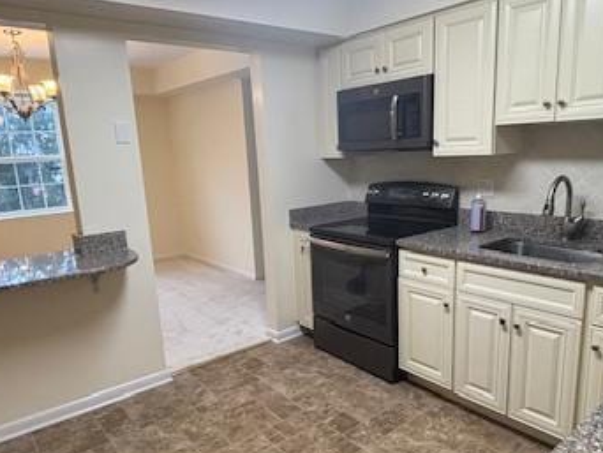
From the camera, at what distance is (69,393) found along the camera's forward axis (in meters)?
2.66

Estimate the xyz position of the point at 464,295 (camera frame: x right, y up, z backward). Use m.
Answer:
(0.85, -0.36, -2.34)

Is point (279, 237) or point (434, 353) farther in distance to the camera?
point (279, 237)

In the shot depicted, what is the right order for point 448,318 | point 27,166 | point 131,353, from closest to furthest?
point 448,318, point 131,353, point 27,166

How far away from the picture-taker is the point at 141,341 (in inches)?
115

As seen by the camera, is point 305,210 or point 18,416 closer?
point 18,416

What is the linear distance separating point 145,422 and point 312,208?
1896mm

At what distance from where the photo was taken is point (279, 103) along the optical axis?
335cm

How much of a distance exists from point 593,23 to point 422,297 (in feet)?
4.99

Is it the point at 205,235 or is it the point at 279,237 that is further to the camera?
the point at 205,235

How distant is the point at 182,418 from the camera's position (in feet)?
8.40

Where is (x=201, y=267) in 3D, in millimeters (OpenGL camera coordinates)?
(-1344, -572, -6238)

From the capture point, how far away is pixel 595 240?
2352mm

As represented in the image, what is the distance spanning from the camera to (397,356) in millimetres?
2761

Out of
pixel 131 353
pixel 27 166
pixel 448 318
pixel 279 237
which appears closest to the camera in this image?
pixel 448 318

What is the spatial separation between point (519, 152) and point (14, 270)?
288 cm

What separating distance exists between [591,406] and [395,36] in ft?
7.49

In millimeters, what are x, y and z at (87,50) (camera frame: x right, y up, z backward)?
(-1164, 953, -2592)

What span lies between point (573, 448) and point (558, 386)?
146cm

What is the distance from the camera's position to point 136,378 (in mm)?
2889

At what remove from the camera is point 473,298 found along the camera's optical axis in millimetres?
2303

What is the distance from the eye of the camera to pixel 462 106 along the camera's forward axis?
257 centimetres

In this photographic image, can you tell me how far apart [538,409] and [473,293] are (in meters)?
0.62
